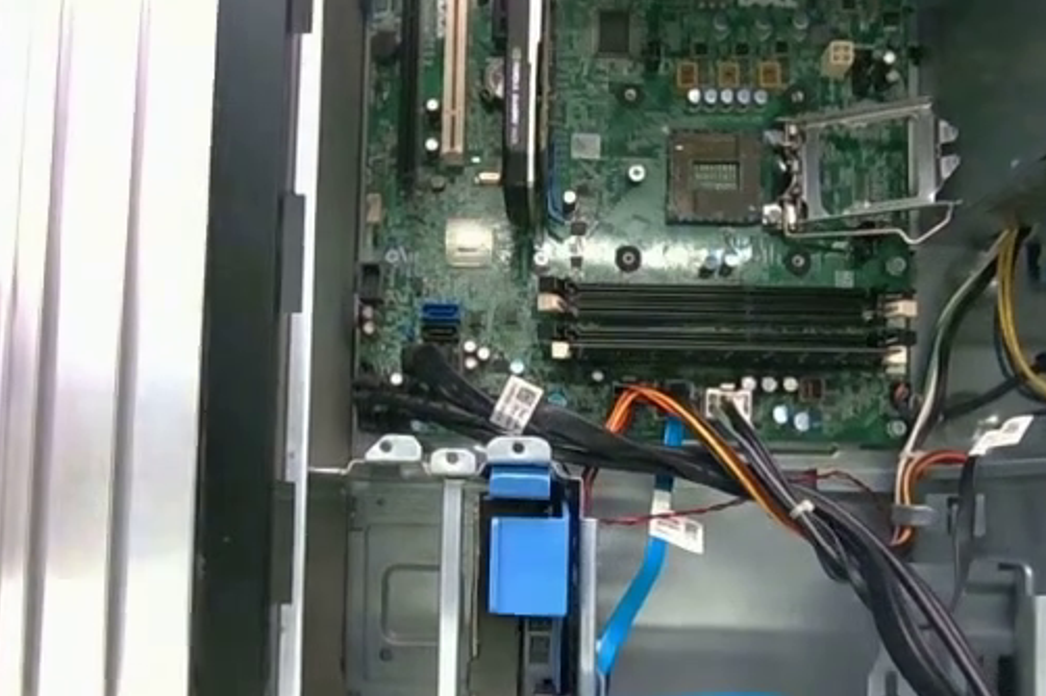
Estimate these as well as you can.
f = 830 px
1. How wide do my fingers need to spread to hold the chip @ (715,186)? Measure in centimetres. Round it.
4 cm
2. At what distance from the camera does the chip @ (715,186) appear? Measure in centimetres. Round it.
37 cm
